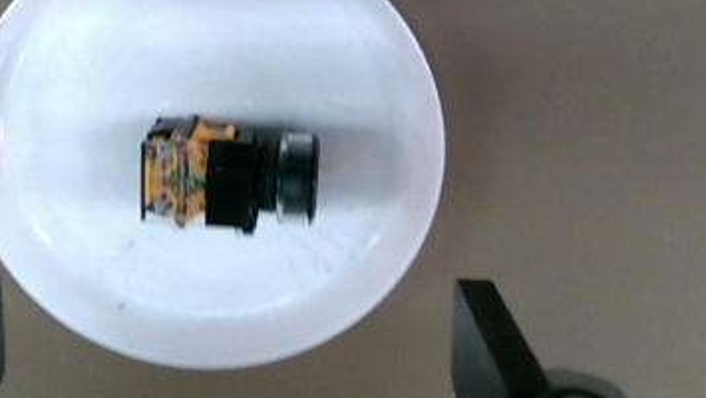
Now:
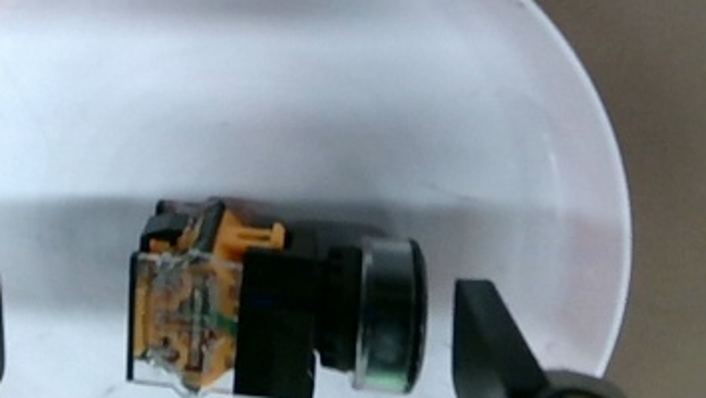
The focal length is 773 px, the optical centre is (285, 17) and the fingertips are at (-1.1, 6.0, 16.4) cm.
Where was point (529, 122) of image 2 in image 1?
[383, 61]
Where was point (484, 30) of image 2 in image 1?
[356, 9]
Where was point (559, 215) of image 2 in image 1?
[403, 118]
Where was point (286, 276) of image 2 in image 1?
[235, 154]
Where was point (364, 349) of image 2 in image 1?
[281, 195]
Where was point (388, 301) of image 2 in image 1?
[295, 168]
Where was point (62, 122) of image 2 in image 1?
[96, 69]
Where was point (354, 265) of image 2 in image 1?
[275, 148]
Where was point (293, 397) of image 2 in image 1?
[240, 224]
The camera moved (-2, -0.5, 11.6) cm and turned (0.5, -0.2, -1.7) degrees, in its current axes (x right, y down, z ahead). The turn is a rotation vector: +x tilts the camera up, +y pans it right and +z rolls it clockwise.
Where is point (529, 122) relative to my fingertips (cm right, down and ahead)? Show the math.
In image 1: (383, 61)
Lens distortion: small
With the camera's turn undone = (383, 61) rotated by (-0.5, 0.2, 1.7) degrees = (384, 71)
Parallax in x = 384 − 529 = -145 px
Pixels from centre = 384 − 285 = 99 px
Depth = (focal length × move right − pixels from centre × move ahead) / parallax = (773 × (-2) − 99 × 11.6) / (-145) = (-1546 − 1148.4) / (-145) = -2694.4 / (-145) = 18.6 cm
Right of the camera = (x − centre x) × depth / focal length = (529 − 285) × 18.6 / 773 = 5.9 cm
Down from the camera = (y − centre y) × depth / focal length = (122 − 17) × 18.6 / 773 = 2.5 cm
From the fingertips = (right, down, depth) − fingertips = (5.9, 2.5, 18.6) − (-1.1, 6.0, 16.4) = (7.0, -3.5, 2.2) cm
Between the fingers? no
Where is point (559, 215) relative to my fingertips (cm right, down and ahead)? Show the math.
In image 1: (403, 118)
Lens distortion: small
With the camera's turn undone = (403, 118) rotated by (-0.5, 0.2, 1.7) degrees = (403, 128)
Parallax in x = 403 − 559 = -156 px
Pixels from centre = 403 − 285 = 118 px
Depth = (focal length × move right − pixels from centre × move ahead) / parallax = (773 × (-2) − 118 × 11.6) / (-156) = (-1546 − 1368.8) / (-156) = -2914.8 / (-156) = 18.7 cm
Right of the camera = (x − centre x) × depth / focal length = (559 − 285) × 18.7 / 773 = 6.6 cm
Down from the camera = (y − centre y) × depth / focal length = (215 − 17) × 18.7 / 773 = 4.8 cm
From the fingertips = (right, down, depth) − fingertips = (6.6, 4.8, 18.7) − (-1.1, 6.0, 16.4) = (7.7, -1.2, 2.3) cm
Between the fingers? no
